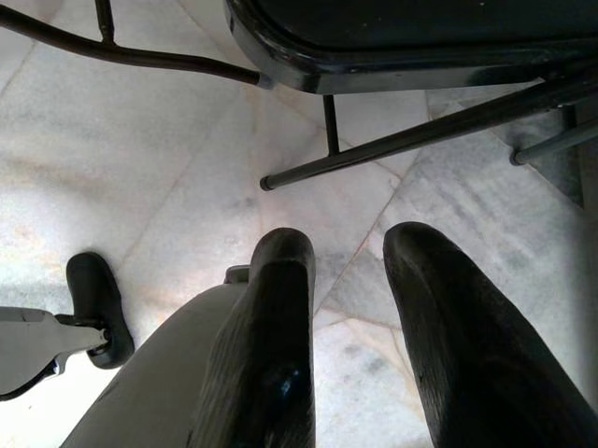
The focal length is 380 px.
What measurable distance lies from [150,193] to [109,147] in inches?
4.04

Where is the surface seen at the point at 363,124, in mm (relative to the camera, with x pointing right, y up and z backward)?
(109, 155, -618)

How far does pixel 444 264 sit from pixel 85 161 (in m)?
0.669

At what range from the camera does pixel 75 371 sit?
60.7 centimetres

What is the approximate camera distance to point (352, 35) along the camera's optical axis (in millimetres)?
220

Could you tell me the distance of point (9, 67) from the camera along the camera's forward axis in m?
0.612

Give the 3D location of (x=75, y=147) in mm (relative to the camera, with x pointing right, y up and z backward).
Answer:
(-368, 118, -614)

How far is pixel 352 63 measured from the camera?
0.221 m

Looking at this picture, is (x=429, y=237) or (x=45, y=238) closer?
(x=429, y=237)

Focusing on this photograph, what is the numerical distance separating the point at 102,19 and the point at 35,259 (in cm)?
39.2

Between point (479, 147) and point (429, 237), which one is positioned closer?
point (429, 237)

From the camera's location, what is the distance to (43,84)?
613 millimetres

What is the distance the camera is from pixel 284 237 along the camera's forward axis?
0.293ft

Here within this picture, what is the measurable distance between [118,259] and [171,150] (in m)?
0.199

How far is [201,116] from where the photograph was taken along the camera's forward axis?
624mm

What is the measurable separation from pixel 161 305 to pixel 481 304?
0.625m

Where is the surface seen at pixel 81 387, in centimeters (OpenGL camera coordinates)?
(-35.2, -27.7, -60.4)

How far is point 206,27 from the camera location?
0.624 meters

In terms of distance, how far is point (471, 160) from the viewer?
2.210 ft

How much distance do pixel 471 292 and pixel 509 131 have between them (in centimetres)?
73.4
